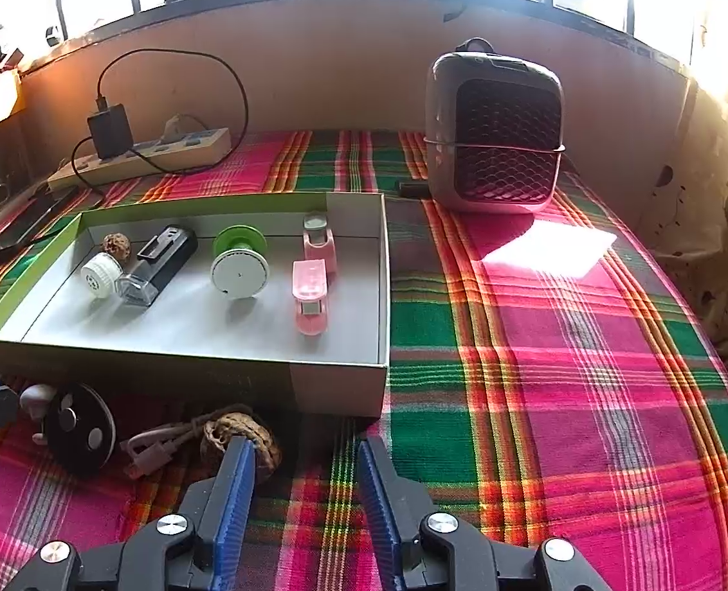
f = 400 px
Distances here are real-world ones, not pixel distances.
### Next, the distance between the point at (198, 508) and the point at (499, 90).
around 302 millimetres

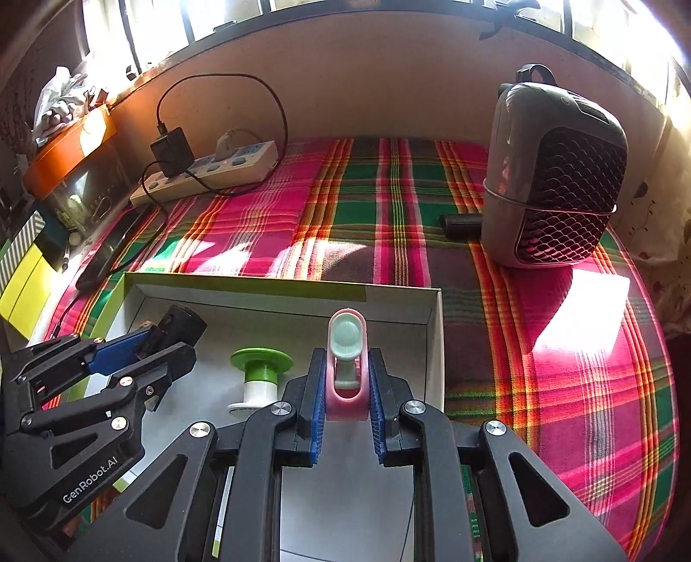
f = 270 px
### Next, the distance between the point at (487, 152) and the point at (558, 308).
around 249 millimetres

